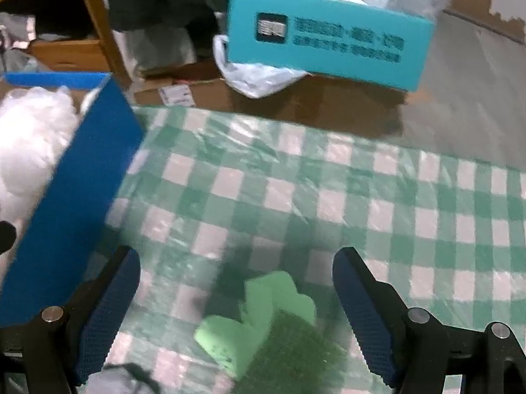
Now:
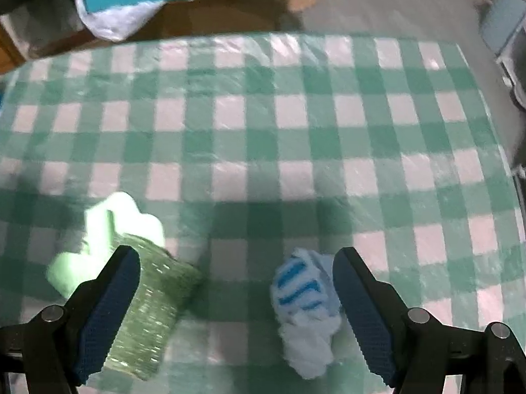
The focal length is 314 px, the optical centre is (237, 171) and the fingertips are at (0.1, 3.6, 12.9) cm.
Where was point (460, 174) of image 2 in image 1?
out of view
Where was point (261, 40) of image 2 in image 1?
[413, 154]
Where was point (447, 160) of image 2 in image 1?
[522, 279]
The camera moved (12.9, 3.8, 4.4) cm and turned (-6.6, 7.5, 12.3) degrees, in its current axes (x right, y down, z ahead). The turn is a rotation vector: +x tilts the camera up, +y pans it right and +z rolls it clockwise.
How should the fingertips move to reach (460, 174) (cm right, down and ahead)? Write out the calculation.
In image 1: out of view, so can't triangulate
Depth ≈ 25.2 cm
Right of the camera ≈ 22.0 cm
Down from the camera ≈ 0.3 cm
Offset = (right, down, depth) - fingertips = (22.0, 0.3, 25.2) - (0.1, 3.6, 12.9) = (21.9, -3.3, 12.3) cm
If I closed now, would that point be between the fingertips? no
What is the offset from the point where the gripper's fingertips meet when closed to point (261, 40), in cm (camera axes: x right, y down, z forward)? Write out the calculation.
In image 1: (413, 154)
Lens distortion: too large to triangulate
Depth ≈ 31.4 cm
Right of the camera ≈ 2.6 cm
Down from the camera ≈ -14.0 cm
Offset = (right, down, depth) - fingertips = (2.6, -14.0, 31.4) - (0.1, 3.6, 12.9) = (2.5, -17.6, 18.5) cm
If I closed now, would that point be between the fingertips? no
